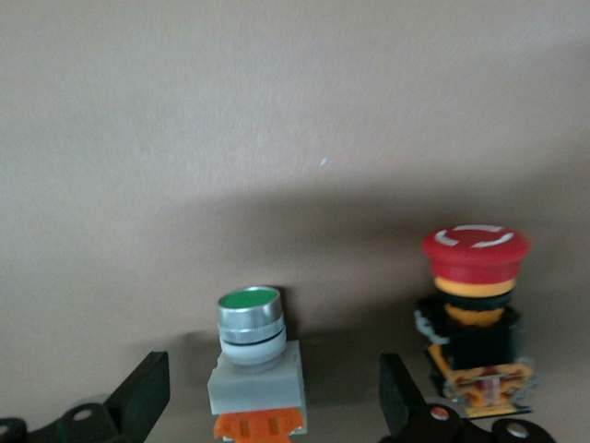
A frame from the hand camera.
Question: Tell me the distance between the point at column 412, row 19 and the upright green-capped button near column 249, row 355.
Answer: 153 mm

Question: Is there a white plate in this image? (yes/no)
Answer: no

